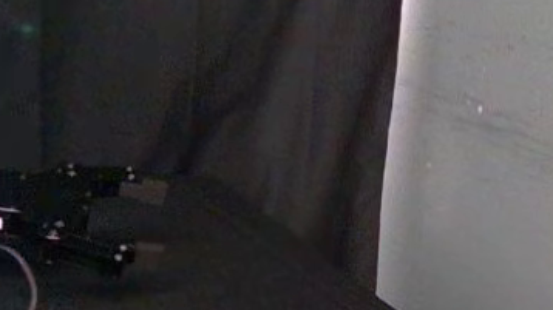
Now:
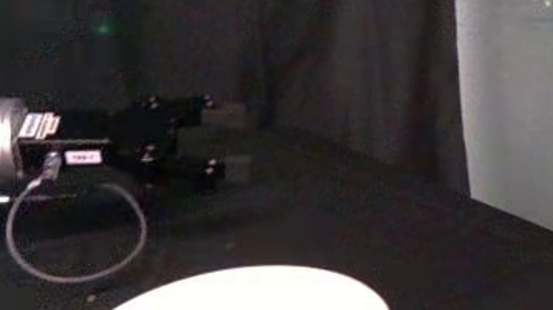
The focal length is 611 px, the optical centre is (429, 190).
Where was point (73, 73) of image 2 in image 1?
out of view
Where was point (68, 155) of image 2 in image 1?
out of view
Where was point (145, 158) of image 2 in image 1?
[52, 235]
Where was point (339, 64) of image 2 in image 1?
[269, 122]
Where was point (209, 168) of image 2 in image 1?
[118, 255]
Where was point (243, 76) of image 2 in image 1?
[169, 119]
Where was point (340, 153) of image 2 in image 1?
[254, 219]
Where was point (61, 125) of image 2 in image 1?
out of view
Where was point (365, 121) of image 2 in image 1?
[285, 182]
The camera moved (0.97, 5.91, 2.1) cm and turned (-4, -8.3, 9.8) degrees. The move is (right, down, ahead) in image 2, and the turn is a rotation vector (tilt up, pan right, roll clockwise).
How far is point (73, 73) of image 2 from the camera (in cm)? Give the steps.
In image 1: out of view, so can't triangulate
Depth by eye ~ 81.4 cm
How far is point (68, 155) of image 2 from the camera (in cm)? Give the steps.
In image 1: out of view, so can't triangulate
Depth by eye ~ 41.8 cm
